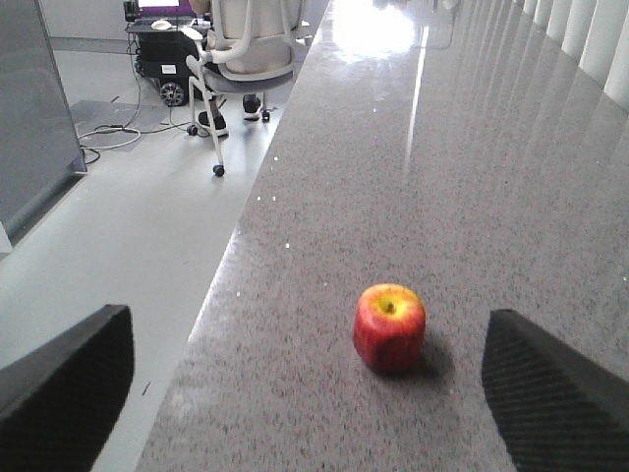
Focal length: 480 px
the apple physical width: 2.5 inches
